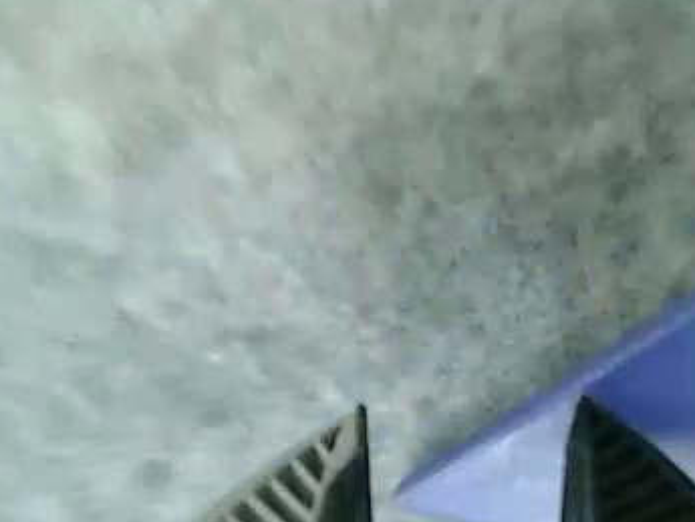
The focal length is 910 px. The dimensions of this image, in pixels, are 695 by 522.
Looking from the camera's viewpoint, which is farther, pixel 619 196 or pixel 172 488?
pixel 172 488

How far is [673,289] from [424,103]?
44 millimetres

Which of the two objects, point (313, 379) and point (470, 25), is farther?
point (313, 379)

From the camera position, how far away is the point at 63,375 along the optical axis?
16.1 centimetres

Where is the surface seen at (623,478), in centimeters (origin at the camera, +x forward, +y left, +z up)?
(10.8, -3.4, -2.7)

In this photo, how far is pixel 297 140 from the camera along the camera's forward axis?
138 millimetres

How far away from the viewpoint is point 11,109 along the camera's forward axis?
155 mm

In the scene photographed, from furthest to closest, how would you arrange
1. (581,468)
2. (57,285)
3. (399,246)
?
(57,285) → (399,246) → (581,468)

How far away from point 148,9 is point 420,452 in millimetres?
79

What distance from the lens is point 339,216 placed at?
0.456 feet

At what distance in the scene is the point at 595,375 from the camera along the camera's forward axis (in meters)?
0.13

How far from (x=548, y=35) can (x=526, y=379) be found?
5.0 cm

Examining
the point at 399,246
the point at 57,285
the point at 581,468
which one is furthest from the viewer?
the point at 57,285

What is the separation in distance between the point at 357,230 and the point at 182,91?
1.32 inches

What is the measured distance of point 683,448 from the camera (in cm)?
12.4

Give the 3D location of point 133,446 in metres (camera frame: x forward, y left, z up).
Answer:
(0.160, 0.036, -0.032)

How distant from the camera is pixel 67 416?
163 millimetres

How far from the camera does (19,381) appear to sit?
6.47 inches

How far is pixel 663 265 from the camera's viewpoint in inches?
4.91

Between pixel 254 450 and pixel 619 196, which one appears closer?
pixel 619 196

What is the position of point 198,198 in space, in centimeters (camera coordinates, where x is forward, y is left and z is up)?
(14.6, 2.3, 0.9)
